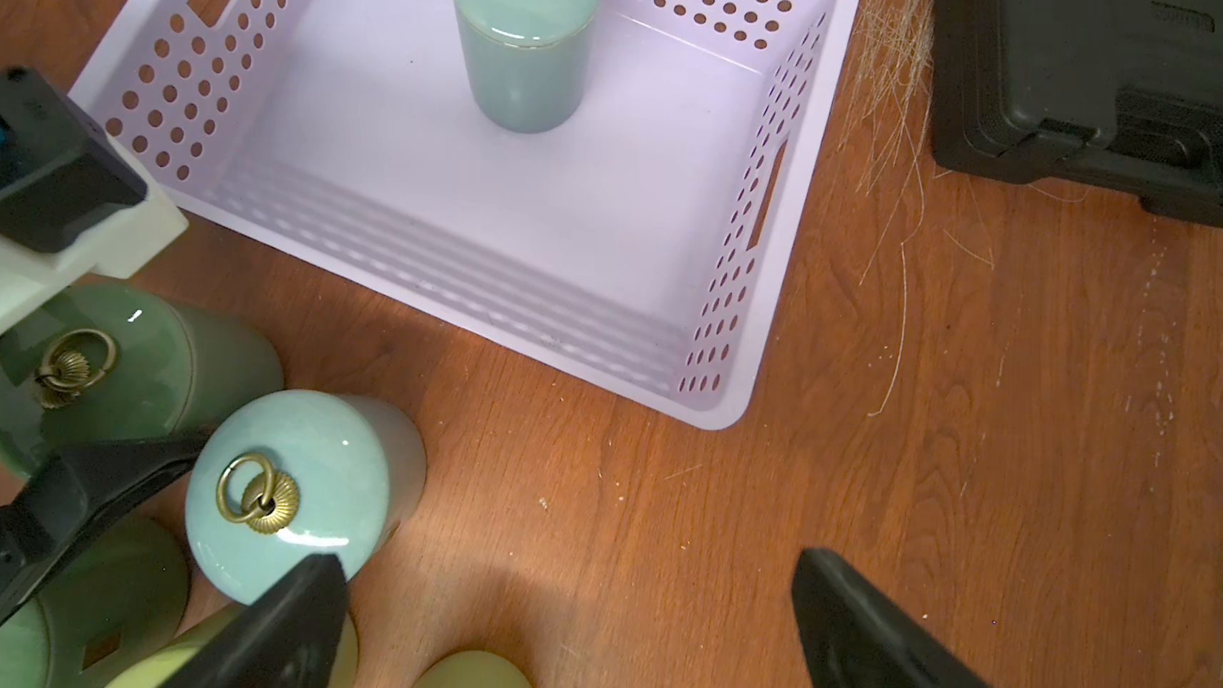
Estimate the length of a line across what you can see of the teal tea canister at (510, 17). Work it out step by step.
Actual size ≈ 6.8 cm
Opposite edges: (457, 17), (593, 17)
Size in the image = 593 − 457 = 136 px
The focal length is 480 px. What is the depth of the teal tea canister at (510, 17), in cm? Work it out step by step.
Distance from the camera = focal length × actual size / size in the image = 480 × 6.8 / 136 = 24.0 cm
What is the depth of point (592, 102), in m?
0.33
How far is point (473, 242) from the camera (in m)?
0.30
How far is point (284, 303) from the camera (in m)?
0.29
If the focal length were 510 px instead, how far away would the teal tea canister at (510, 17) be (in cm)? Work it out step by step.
Distance from the camera = focal length × actual size / size in the image = 510 × 6.8 / 136 = 25.5 cm
